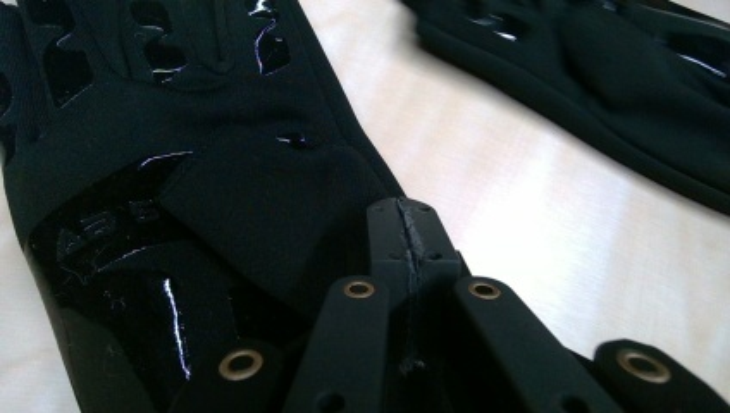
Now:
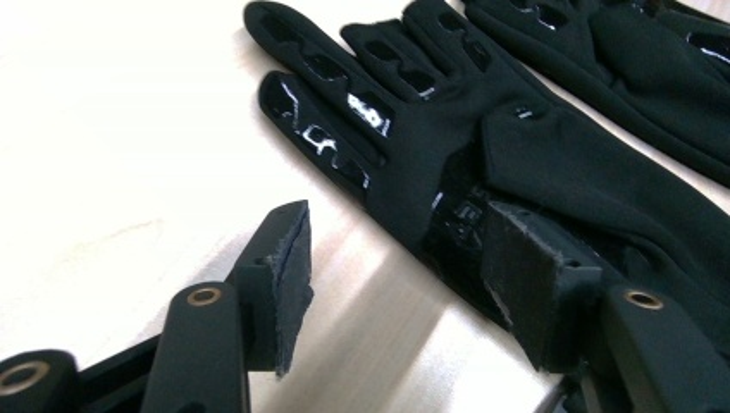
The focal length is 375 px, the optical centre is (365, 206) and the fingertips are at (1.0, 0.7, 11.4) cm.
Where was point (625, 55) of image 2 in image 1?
[595, 66]
